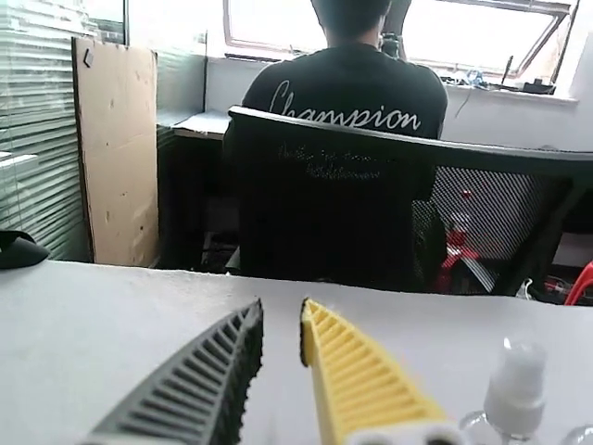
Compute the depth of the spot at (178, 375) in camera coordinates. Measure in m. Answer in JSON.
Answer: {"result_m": 0.092}
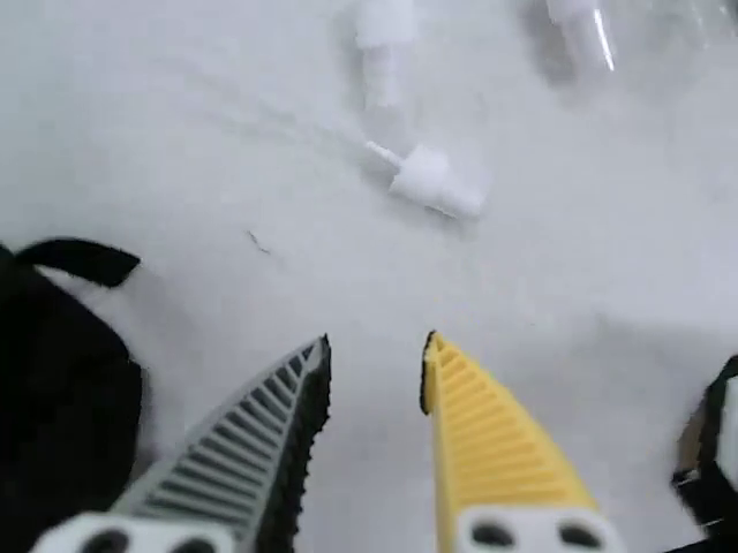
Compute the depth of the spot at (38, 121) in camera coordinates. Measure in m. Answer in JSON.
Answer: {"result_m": 0.278}
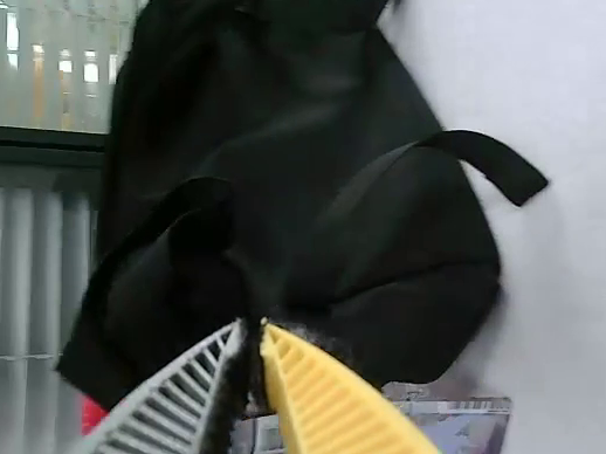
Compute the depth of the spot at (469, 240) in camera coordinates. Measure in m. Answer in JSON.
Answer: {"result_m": 0.305}
